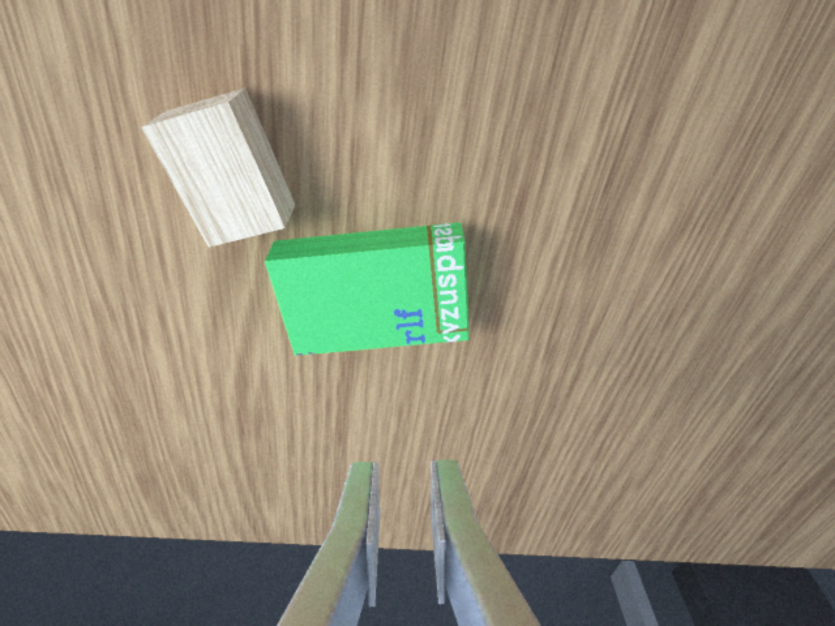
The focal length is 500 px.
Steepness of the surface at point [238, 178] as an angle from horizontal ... 0°
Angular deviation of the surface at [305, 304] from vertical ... 90°
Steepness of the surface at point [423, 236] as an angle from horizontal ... 90°
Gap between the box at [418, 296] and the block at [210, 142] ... 12 millimetres
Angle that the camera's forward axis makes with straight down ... 36°
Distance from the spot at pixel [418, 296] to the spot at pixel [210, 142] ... 94 millimetres
